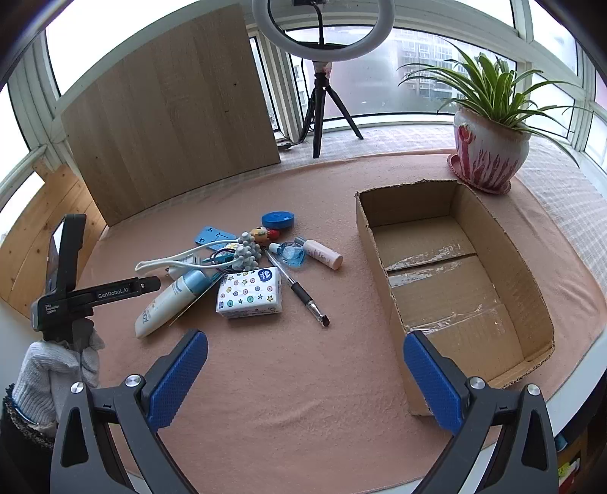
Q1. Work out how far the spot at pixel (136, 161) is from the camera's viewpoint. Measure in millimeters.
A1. 421 millimeters

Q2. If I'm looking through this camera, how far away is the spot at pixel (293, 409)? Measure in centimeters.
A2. 20.2 centimeters

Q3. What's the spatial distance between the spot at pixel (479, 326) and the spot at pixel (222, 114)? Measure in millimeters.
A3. 568 millimeters

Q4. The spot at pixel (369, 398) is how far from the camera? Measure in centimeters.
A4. 19.6 centimeters

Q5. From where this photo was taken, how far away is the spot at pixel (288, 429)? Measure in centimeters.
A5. 19.0 centimeters

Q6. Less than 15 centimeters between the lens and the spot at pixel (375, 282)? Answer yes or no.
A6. no

